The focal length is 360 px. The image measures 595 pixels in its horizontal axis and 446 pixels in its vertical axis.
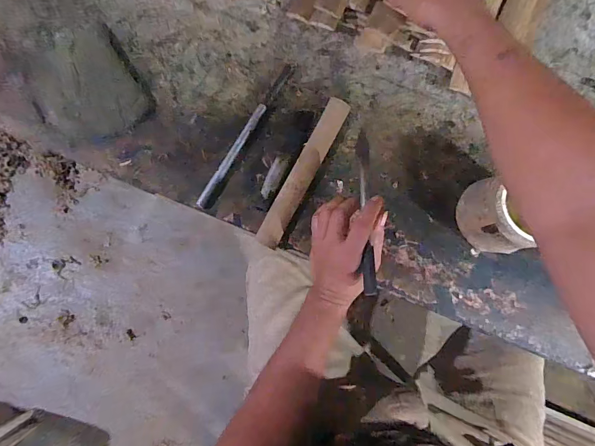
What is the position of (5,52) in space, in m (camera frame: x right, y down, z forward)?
(-0.419, -0.245, 0.519)

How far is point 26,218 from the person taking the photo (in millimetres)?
983

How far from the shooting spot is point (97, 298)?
0.970 metres

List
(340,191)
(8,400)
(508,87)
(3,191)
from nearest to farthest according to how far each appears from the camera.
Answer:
(508,87) → (340,191) → (8,400) → (3,191)

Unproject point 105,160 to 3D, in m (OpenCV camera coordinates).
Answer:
(-0.262, -0.085, 0.493)

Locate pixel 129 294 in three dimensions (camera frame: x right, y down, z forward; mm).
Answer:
(-461, 196, 990)

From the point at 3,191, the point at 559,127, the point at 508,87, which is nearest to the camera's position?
the point at 559,127

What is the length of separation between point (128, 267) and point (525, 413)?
0.950 m

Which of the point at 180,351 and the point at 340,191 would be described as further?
the point at 180,351

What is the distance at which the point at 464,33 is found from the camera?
34.6cm

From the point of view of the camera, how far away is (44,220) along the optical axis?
3.243ft

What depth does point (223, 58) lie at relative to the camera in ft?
1.734

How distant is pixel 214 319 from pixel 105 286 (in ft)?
1.018

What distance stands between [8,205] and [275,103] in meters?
0.900

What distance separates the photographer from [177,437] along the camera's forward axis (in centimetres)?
94.2

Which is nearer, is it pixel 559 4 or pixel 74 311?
pixel 559 4

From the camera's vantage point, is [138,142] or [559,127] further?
[138,142]

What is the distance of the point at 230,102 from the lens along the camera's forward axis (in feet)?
1.700

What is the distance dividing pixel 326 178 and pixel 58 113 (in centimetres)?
38.0

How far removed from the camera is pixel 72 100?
50.5 cm

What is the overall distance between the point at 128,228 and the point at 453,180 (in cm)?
86.0

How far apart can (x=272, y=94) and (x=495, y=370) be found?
22.03 inches

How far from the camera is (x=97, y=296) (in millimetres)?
972
